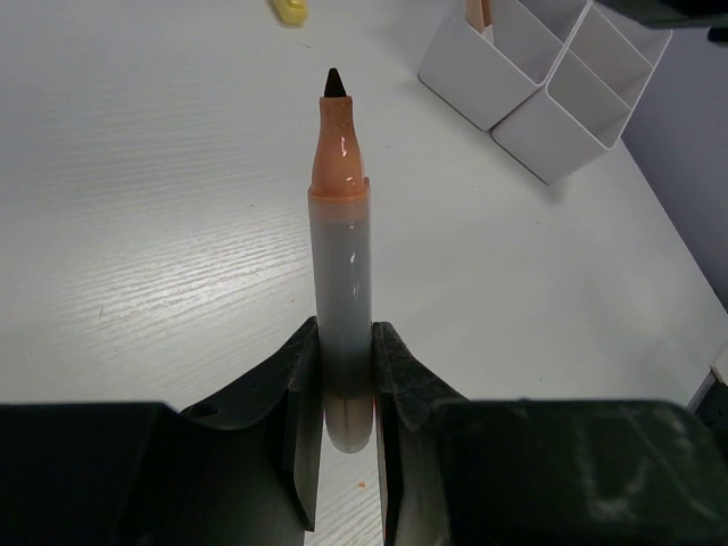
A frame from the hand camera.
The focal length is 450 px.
1. So how far away from us is point [120, 56] in this picture (cm)? Roughly is fine. Reply in plain English.
Maybe 27 centimeters.
2. In this picture, how far from the camera is point [325, 354] (cm)? Roughly is fine. Reply in plain English.
I'd estimate 11 centimeters.
3. whether point [360, 371] is farther from the viewer than point [647, 288]
Yes or no?
No
4. From this vantage point, how far off is point [262, 249] (cm)? Roughly is fine. Reply in plain English.
Roughly 27 centimeters from the viewpoint.
5. Where along the depth axis is point [94, 74], counting from the camera (cm)? Roughly is fine. Reply in plain English.
Looks like 26 centimeters.
6. Report the depth value at point [127, 152]. [cm] Roughly is fine. Reply in plain English.
That's 25 centimeters.
7. Find the distance between point [94, 74] and point [120, 56]. [cm] Roughly is fine. Reply in plain English.
The distance is about 2 centimeters.
